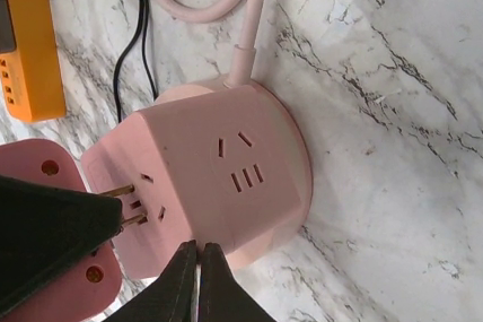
> Are my fingertips within 21 centimetres of the orange power strip? Reply YES or NO.
NO.
